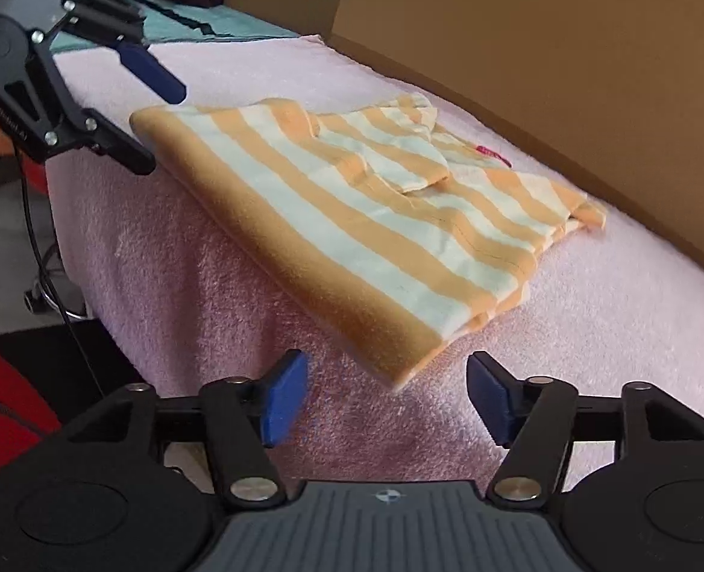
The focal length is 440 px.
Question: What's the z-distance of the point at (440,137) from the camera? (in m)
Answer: 0.447 m.

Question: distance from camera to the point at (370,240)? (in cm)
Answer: Maybe 21.1 cm.

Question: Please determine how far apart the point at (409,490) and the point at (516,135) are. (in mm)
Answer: It's about 542 mm.

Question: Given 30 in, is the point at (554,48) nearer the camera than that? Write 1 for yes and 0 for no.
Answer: 1

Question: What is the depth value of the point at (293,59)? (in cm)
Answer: Its depth is about 53.6 cm.

